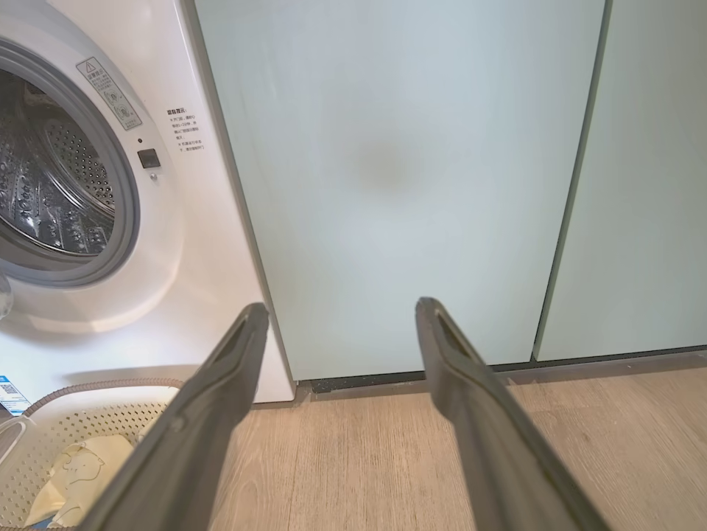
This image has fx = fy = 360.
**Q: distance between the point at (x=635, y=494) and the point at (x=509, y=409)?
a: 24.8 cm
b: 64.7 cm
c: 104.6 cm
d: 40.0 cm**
b

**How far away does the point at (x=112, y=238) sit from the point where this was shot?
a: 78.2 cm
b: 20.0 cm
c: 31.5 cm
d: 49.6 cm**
d

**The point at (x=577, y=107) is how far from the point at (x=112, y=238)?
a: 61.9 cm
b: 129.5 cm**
a

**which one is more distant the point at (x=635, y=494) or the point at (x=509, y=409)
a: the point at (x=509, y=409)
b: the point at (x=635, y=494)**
b

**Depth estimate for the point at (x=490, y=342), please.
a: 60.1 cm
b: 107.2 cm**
a

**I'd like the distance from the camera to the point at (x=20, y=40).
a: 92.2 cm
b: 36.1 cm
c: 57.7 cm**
b

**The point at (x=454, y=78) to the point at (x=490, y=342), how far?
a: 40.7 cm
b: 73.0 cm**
a

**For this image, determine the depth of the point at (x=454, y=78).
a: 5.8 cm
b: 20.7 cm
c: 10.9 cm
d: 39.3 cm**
d

